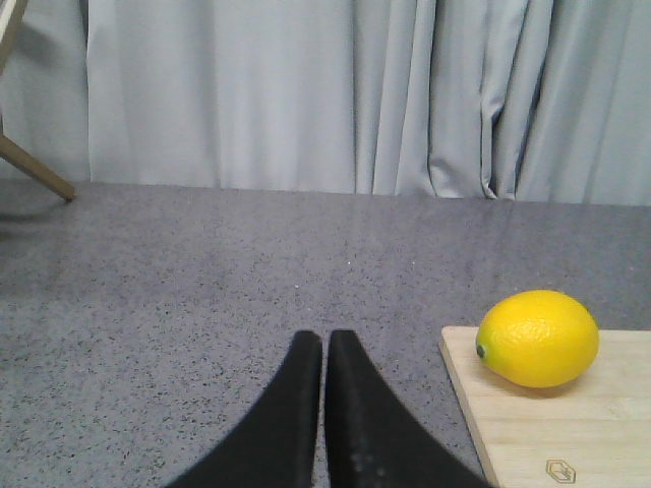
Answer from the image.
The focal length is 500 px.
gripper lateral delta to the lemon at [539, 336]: Right: 144 millimetres
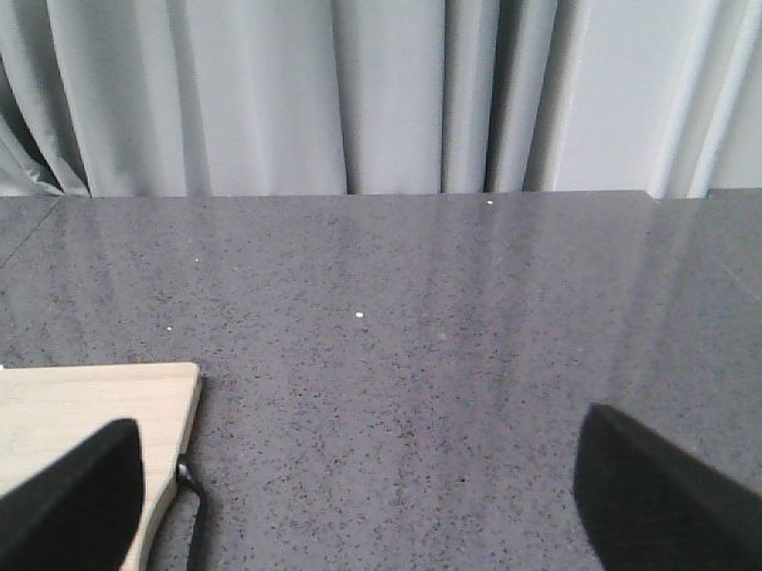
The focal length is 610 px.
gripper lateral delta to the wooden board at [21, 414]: Left: 210 millimetres
